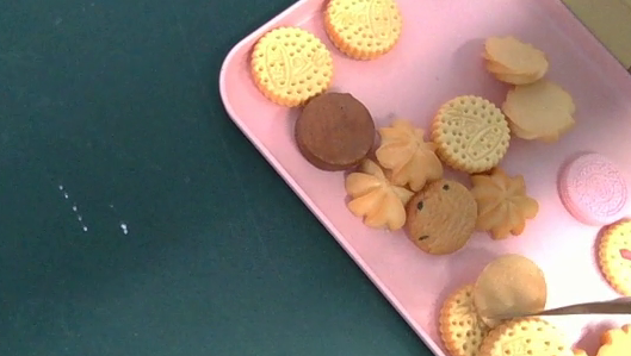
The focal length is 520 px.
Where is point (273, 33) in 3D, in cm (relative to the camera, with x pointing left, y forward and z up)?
(2.5, 30.7, 8.3)

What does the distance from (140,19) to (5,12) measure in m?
0.077

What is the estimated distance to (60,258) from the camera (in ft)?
0.853

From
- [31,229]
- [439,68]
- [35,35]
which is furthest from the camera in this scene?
[439,68]

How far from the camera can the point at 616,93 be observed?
1.177 feet

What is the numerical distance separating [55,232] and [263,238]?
111mm

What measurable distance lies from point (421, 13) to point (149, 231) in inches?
8.57

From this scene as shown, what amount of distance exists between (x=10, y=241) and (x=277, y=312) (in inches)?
5.76

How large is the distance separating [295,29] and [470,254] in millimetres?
166

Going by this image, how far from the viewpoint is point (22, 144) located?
27.3 cm

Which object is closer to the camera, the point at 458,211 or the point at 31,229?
the point at 31,229

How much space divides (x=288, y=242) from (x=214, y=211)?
45 mm

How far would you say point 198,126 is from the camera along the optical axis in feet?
0.972

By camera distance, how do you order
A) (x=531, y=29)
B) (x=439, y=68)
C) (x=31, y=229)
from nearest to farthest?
(x=31, y=229) → (x=439, y=68) → (x=531, y=29)

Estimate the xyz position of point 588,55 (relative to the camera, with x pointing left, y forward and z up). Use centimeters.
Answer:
(-17.7, 36.1, 7.9)

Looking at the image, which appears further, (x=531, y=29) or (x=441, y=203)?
(x=531, y=29)

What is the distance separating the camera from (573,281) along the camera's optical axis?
1.034 feet

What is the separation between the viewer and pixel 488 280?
283 millimetres

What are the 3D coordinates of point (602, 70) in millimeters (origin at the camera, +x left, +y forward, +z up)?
(-186, 359, 69)

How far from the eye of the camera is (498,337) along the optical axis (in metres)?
0.270

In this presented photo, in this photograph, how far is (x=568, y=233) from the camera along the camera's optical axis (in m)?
0.323

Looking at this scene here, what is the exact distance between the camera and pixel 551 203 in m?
0.327

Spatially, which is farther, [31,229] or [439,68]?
[439,68]
